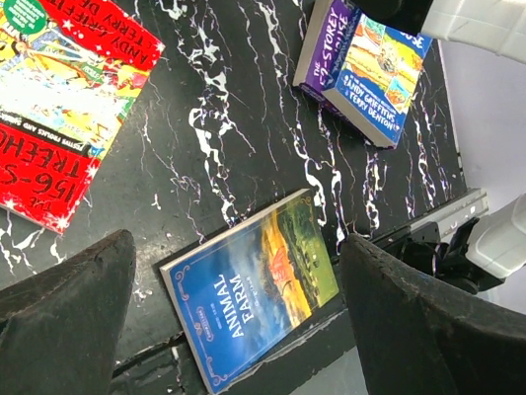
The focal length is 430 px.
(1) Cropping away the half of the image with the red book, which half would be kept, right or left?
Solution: right
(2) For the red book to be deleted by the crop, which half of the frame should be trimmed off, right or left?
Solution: left
